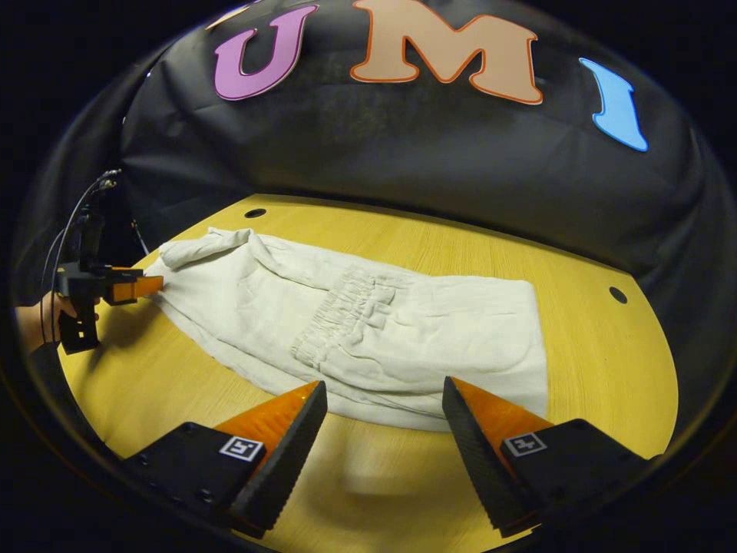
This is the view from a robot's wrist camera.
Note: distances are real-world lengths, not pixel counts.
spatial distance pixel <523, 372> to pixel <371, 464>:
17.4 centimeters
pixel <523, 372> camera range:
19.0 centimeters
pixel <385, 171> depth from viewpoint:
48.8 centimeters
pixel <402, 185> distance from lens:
50.1 centimeters
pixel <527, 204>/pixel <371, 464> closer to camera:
Pixel <371, 464>
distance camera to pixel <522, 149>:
34.0 centimeters
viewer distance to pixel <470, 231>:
49.0 centimeters
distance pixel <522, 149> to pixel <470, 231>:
23.5 centimeters
